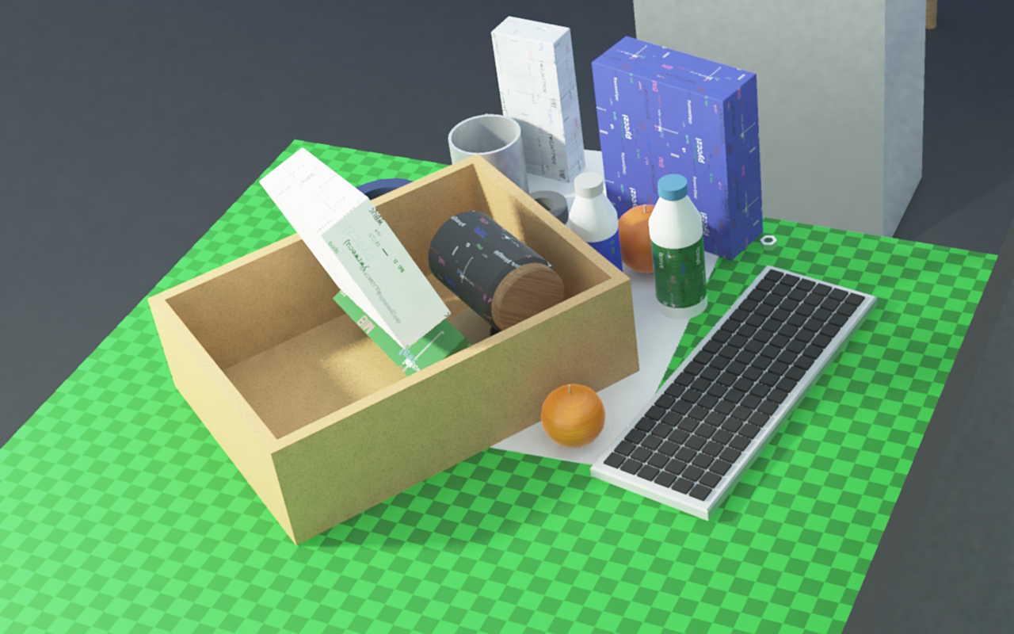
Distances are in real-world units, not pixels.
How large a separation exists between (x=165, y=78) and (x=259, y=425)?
9.050ft

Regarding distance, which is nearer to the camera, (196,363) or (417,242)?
(196,363)

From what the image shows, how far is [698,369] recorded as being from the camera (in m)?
1.79

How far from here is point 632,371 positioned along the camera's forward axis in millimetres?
1819

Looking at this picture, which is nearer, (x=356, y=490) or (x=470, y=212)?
(x=356, y=490)

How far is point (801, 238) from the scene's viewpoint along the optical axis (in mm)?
1970

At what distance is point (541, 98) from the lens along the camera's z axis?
2050 mm

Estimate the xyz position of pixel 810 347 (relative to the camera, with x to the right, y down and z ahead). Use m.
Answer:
(0.308, 0.031, 1.796)

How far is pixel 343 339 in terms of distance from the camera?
1923 mm

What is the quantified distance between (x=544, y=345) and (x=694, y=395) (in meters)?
0.16

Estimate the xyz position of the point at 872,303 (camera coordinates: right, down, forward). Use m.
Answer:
(0.382, -0.014, 1.847)

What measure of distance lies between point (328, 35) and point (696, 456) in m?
2.82

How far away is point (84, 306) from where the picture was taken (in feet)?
11.69

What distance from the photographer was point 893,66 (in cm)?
315.8

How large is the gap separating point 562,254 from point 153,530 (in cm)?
50.1

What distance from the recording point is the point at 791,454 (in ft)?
5.59

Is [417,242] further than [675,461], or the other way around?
[417,242]
